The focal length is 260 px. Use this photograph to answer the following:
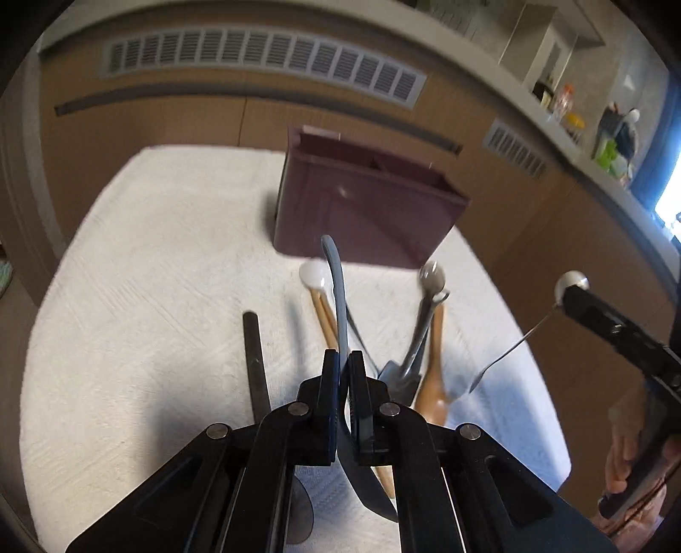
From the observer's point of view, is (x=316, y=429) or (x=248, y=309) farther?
(x=248, y=309)

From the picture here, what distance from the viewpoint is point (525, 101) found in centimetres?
34.5

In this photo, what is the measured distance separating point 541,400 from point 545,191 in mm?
679

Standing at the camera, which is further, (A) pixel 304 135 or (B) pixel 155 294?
(A) pixel 304 135

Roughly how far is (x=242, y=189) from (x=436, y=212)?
23.7 centimetres

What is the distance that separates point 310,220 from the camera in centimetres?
22.4

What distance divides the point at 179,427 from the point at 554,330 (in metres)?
0.885

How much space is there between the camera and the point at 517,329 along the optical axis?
0.304 metres

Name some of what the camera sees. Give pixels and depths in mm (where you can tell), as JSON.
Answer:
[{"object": "black-handled utensil", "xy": [256, 357], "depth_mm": 175}, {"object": "maroon utensil caddy", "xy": [365, 203], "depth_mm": 218}, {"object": "white-tipped utensil", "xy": [313, 275], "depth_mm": 248}, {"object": "grey-handled utensil", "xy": [336, 289]}]

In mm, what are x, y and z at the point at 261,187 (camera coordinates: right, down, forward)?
(-106, -133, 319)

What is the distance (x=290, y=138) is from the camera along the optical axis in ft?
0.648

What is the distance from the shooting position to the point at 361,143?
9.74 inches

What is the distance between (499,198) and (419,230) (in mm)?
523

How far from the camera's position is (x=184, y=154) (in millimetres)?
328

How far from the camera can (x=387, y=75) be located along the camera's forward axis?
0.334 metres

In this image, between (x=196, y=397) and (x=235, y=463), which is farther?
(x=196, y=397)

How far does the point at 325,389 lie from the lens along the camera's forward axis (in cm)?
9.1

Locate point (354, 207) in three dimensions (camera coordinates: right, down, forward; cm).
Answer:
(1.1, -6.9, 22.0)
